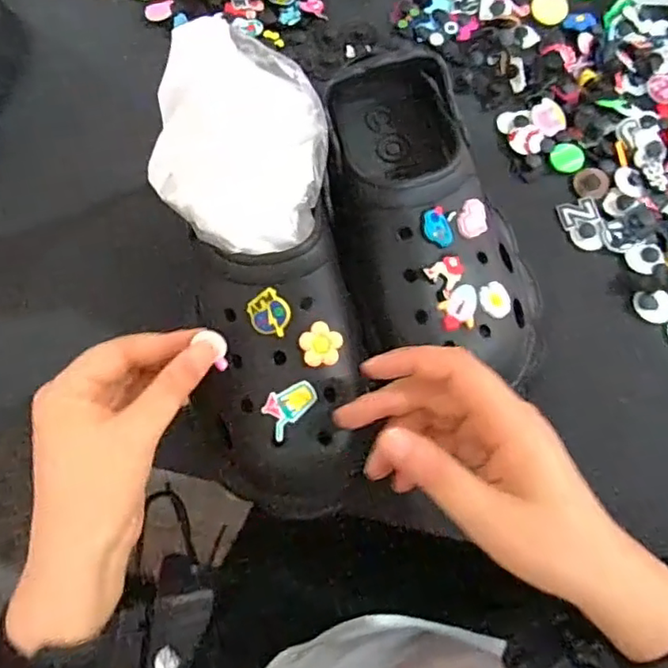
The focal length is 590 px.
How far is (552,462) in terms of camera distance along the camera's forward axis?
0.925 ft

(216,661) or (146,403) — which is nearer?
(146,403)

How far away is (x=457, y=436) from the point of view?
325 millimetres

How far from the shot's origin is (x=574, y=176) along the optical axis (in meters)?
0.442

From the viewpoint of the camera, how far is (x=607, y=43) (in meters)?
0.453

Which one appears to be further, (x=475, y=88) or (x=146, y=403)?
(x=475, y=88)

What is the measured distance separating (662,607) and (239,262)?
24.8 centimetres

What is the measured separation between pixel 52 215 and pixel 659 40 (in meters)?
0.505

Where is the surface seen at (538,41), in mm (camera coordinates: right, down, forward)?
(168, -244, 462)

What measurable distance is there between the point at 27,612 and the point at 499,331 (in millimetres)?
271

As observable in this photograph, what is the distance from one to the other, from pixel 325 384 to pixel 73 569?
5.83 inches

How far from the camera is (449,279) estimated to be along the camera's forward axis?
343mm

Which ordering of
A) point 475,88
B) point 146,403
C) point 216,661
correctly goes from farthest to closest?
point 216,661 > point 475,88 > point 146,403

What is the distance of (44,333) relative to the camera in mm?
446

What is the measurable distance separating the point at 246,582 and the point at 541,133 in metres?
0.425

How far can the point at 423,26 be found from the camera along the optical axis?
460 millimetres

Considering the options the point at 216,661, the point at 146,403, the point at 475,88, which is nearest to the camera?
the point at 146,403

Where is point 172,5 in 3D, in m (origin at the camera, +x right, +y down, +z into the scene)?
(-0.138, -0.280, 0.455)

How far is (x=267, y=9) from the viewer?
0.462m

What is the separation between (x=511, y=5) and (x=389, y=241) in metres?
0.275

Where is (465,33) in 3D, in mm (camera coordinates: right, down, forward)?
(109, -252, 461)

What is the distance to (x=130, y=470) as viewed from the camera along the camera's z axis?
29.4cm
